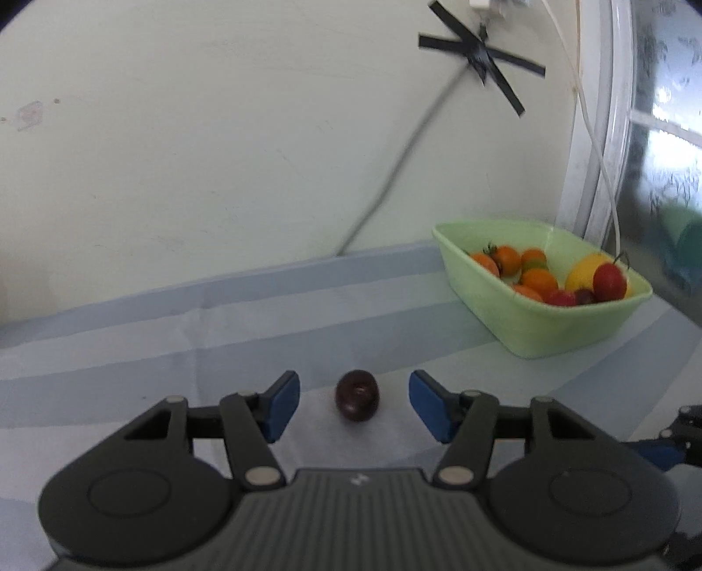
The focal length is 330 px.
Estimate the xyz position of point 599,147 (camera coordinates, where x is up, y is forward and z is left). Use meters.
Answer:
(0.263, 0.396, -0.405)

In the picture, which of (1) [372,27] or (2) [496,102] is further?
(2) [496,102]

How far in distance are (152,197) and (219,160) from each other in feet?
0.241

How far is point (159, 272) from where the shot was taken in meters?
0.292

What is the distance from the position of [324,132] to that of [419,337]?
21.5 cm

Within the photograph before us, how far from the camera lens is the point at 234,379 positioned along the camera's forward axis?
188 millimetres

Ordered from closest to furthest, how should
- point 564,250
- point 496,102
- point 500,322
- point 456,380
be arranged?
point 456,380 → point 500,322 → point 564,250 → point 496,102

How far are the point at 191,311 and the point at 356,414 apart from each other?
0.586 feet

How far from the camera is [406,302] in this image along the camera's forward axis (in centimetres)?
27.2

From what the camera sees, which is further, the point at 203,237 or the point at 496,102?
the point at 496,102

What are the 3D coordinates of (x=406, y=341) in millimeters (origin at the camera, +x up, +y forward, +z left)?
(-27, 226, -33)

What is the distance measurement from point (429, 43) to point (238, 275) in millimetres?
328

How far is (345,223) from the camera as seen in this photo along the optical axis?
0.354 m

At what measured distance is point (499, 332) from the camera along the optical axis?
0.723 feet

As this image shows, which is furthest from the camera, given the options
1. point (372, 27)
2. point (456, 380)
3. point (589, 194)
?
point (589, 194)

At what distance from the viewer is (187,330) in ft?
0.754

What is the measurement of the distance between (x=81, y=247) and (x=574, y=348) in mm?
454

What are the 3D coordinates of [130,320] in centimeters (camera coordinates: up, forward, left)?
(-1.5, 23.7, 20.2)

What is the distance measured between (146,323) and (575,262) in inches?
16.36

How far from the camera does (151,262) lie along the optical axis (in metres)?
0.283

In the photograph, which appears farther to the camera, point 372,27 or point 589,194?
point 589,194

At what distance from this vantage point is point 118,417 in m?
0.149

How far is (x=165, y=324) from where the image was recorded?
0.235 metres
